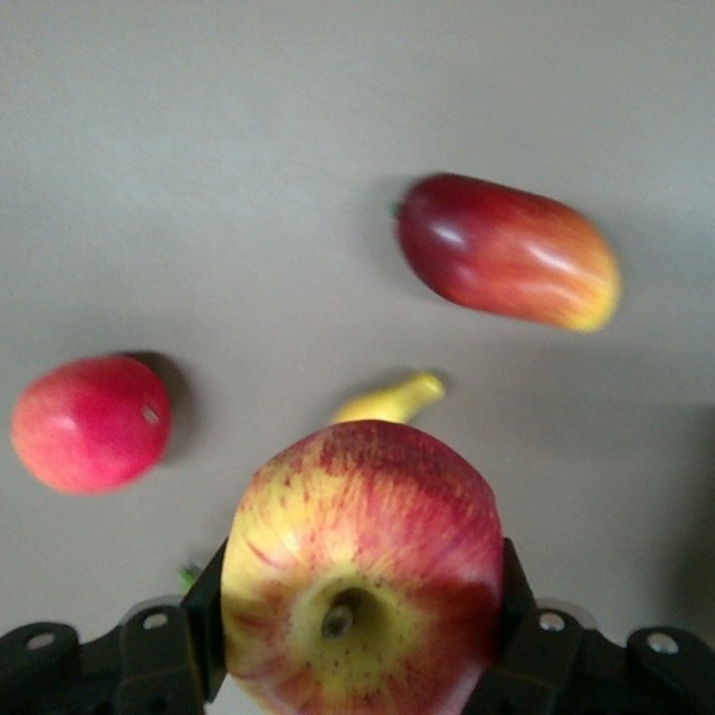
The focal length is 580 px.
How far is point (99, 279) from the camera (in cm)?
33.8
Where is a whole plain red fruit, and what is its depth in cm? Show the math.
Pixel: (93, 420)
Edge pixels: (75, 360), (108, 490)
Size in pixels = √((108 − 75)² + (490 − 360)²) = 134 px
Real size ≈ 7.3 cm
Depth = focal length × real size / size in pixels = 580 × 7.3 / 134 = 31.6 cm
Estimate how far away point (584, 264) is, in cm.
28.2
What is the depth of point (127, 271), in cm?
33.7
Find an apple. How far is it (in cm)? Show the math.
Pixel: (361, 577)
Edge pixels: (222, 567), (501, 567)
Size in pixels = 501 − 222 = 279 px
Real size ≈ 6.0 cm
Depth = focal length × real size / size in pixels = 580 × 6.0 / 279 = 12.5 cm
